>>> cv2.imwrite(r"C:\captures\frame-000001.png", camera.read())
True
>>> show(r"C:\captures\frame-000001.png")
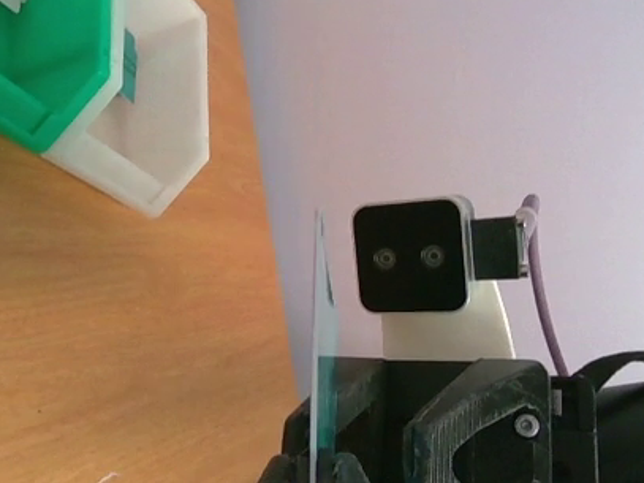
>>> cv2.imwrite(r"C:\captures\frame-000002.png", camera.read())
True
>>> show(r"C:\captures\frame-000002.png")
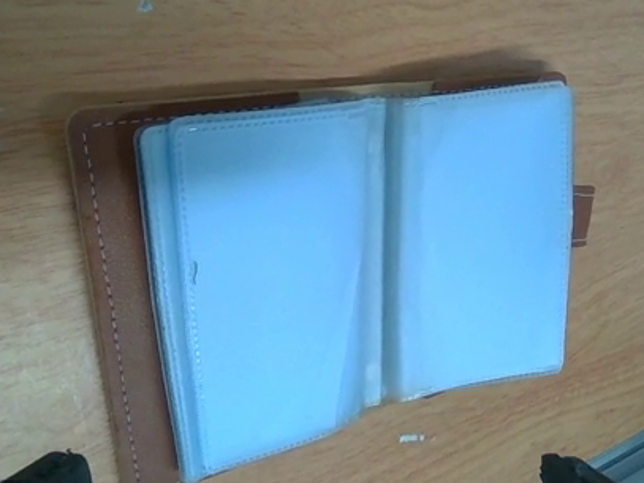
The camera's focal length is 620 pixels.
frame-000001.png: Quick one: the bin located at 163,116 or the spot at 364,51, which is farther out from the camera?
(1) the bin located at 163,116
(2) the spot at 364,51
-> 2
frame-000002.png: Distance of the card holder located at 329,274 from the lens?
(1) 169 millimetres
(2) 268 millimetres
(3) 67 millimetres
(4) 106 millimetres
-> 1
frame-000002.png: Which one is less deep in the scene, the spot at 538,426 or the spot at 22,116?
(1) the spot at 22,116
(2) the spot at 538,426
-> 1
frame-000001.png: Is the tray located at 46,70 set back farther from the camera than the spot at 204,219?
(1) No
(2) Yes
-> 1
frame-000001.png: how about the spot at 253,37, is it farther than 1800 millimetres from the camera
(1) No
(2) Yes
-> 1
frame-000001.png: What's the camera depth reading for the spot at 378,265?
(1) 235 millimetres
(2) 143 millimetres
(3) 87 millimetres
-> 1
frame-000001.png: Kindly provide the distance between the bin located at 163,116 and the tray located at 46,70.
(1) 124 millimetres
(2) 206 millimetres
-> 1
